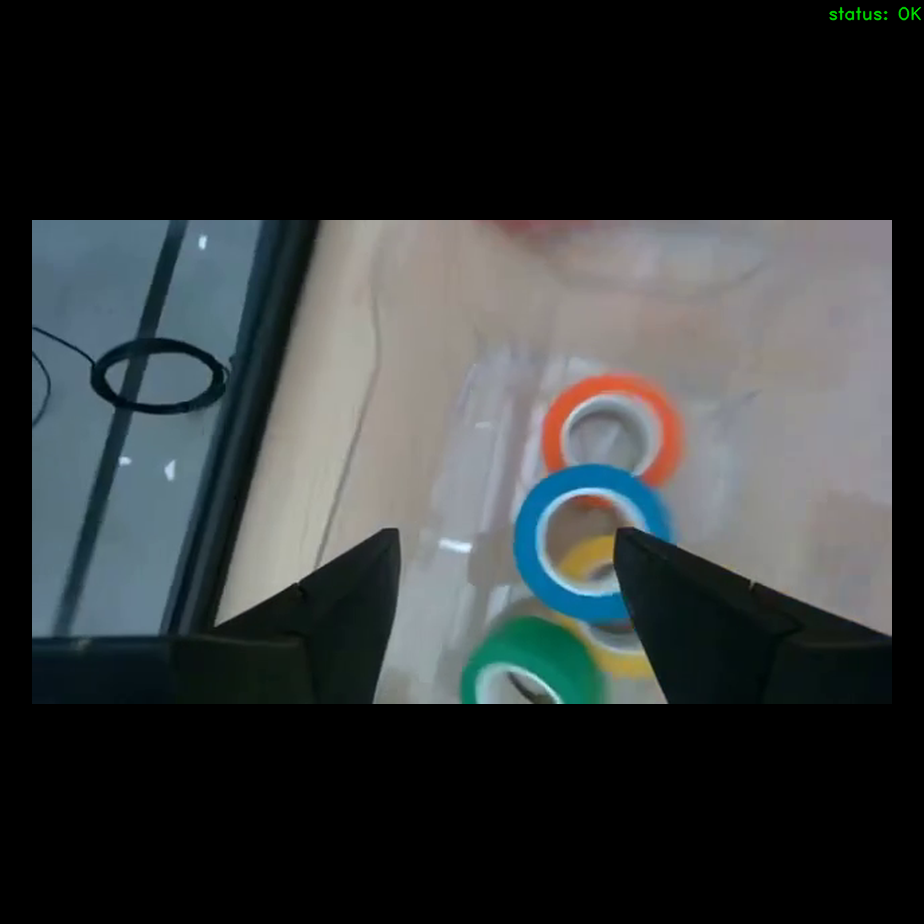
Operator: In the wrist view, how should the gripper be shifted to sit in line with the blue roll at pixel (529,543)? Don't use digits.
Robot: right: two centimetres, down: three centimetres
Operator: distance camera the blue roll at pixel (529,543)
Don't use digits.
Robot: seventeen centimetres
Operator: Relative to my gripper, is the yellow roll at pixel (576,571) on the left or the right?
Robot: right
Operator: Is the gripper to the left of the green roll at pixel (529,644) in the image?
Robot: yes
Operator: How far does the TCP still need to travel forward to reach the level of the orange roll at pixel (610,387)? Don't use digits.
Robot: eleven centimetres
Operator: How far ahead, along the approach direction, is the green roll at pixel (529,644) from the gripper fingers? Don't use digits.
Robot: five centimetres
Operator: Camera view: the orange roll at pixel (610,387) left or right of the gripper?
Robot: right
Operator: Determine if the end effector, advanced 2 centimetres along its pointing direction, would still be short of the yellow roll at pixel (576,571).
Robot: yes
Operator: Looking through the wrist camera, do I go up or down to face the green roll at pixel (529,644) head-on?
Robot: down
